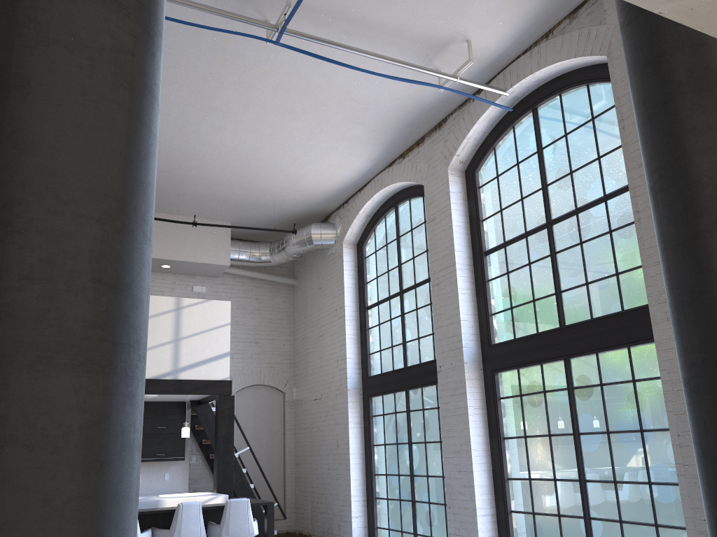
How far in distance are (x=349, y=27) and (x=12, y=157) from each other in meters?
5.07

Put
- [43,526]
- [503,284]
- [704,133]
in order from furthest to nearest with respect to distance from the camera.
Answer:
1. [503,284]
2. [704,133]
3. [43,526]

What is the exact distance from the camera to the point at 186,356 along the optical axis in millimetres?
8214

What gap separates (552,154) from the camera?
6504 mm

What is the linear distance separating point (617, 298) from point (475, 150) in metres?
2.80

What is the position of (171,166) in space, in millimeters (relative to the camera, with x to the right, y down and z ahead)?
(-2664, -1591, 8864)

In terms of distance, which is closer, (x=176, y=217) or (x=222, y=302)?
(x=222, y=302)

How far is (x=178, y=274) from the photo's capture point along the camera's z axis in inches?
442

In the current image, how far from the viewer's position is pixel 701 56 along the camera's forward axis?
327cm

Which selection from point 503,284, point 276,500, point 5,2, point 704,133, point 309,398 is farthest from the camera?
point 309,398

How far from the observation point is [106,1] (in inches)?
70.3

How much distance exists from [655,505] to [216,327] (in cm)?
567

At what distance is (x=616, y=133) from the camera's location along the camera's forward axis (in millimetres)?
5776

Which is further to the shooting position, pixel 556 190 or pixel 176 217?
pixel 176 217

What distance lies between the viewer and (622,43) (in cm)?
368

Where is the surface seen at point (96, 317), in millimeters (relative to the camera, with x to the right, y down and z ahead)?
(-661, 100, 1565)

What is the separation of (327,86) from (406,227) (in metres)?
2.69

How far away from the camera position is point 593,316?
583 cm

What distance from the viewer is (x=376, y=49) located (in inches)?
254

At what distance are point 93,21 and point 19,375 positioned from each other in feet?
3.27

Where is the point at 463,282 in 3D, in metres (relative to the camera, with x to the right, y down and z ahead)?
(1.24, 0.06, 7.31)

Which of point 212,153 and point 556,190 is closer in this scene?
point 556,190

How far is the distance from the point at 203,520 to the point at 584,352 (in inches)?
185
